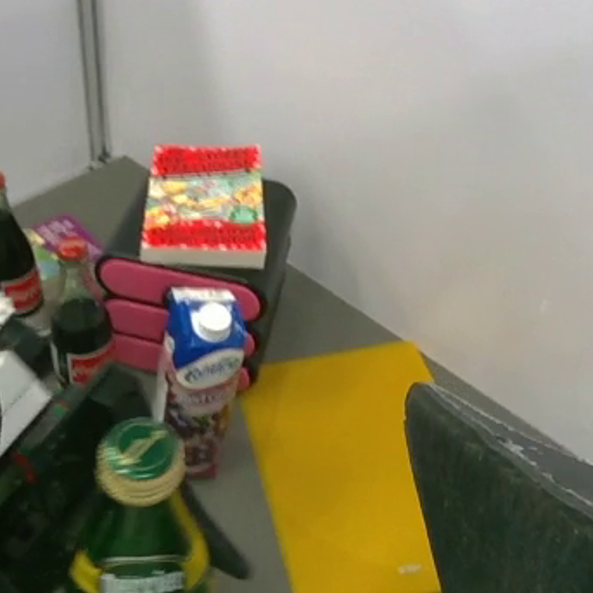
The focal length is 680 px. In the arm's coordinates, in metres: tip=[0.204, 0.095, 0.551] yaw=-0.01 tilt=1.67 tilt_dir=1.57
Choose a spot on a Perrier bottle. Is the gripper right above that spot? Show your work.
Perrier bottle: pixel (137, 588)
Where the gripper would land: below the image
Gap right in the image: about -0.017 m
Gap up in the image: about 0.019 m
Image right, in the arm's axes = (cos(yaw), sin(yaw)) = (cos(-0.01), sin(-0.01)) = (1.000, -0.010)
Image up, in the arm's axes = (-sin(yaw), cos(yaw)) = (0.010, 1.000)
Move = gap right * image right + gap up * image up = -0.017 * (1.000, -0.010) + 0.019 * (0.010, 1.000) = (-0.017, 0.019) m
Goal = tip + move = (0.204, 0.095) + (-0.017, 0.019) = (0.187, 0.114) m
Distance to move = sqrt((-0.017)^2 + 0.019^2) = 0.025 m
Lined up (within 0.02 m)? 0.025 >= 0.02, so no
